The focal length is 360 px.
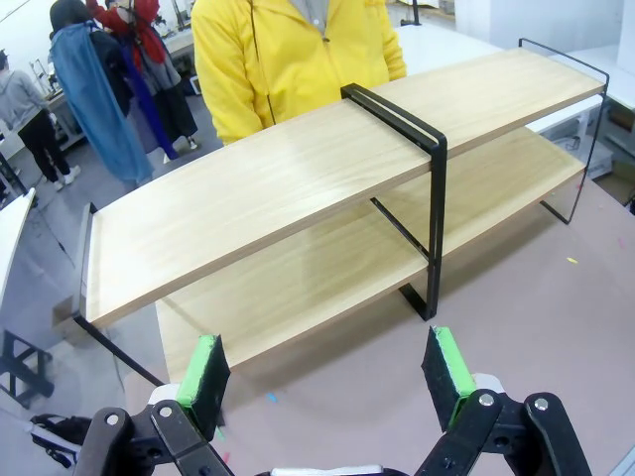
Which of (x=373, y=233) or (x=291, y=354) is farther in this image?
(x=291, y=354)

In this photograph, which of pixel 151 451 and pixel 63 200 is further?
pixel 63 200

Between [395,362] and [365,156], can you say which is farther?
[395,362]

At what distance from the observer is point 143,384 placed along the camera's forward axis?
587 millimetres

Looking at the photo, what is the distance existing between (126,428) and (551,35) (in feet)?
8.118

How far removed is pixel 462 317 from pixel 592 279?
299mm

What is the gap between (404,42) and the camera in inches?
59.49

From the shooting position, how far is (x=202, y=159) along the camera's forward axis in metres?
0.454

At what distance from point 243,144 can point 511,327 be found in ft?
1.730

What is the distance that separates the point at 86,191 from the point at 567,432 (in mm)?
3433

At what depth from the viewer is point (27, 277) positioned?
2.168 metres

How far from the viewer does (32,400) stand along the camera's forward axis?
1.473 metres

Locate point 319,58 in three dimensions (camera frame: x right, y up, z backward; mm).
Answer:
(4, 306, -542)

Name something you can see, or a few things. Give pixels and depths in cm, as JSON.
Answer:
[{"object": "shelves", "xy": [269, 189], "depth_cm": 37.9}]

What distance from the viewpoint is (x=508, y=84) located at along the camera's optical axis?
44.6 cm

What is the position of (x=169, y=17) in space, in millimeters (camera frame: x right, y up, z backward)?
(-1616, 2463, -3152)

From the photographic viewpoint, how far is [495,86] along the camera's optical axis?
1.461 ft

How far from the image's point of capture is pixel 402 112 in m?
0.397
